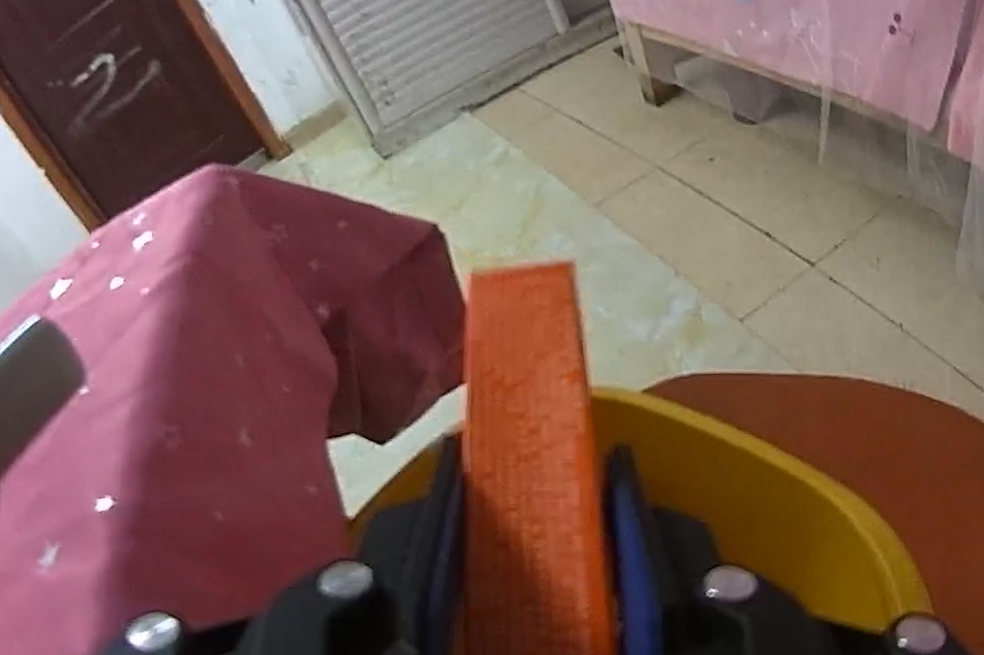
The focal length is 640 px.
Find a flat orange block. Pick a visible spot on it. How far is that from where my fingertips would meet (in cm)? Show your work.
Where the fingertips would meet: at (540, 489), depth ~ 12.9 cm
Flat orange block: at (529, 479), depth ~ 10.4 cm
Forward = object depth - fingertip depth = 10.4 - 12.9 = -2.5 cm
Right of the fingertips ~ -0.2 cm
Down from the fingertips ~ -0.9 cm
Total distance = sqrt(forward**2 + right**2 + down**2) = sqrt((-2.5)**2 + (-0.2)**2 + (-0.9)**2) = 2.7 cm
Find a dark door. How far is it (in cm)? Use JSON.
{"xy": [79, 4], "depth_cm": 172.6}
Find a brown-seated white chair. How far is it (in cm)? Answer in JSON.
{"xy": [886, 472], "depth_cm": 40.0}
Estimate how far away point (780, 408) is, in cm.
47.2
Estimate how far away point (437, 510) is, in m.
0.09
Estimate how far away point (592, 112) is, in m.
1.75
